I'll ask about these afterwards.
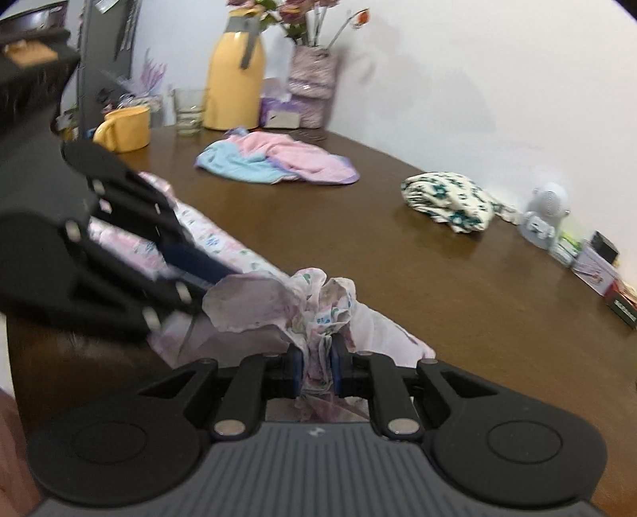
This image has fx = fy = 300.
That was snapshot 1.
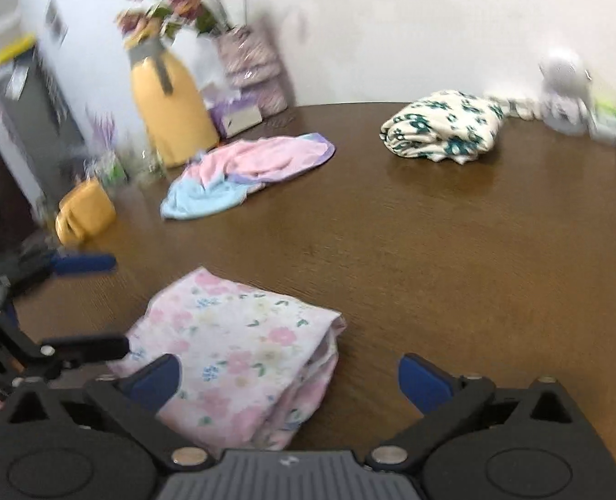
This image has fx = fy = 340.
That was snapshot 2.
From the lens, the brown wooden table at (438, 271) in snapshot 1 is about 33.0 cm away.
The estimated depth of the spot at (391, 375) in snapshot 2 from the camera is 20.2 cm.
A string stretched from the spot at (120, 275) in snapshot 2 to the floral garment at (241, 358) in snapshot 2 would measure 30.8 cm.
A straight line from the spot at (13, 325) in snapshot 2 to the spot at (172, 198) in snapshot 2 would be 38.2 cm long.
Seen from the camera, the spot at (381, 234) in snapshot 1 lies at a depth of 37.1 cm.
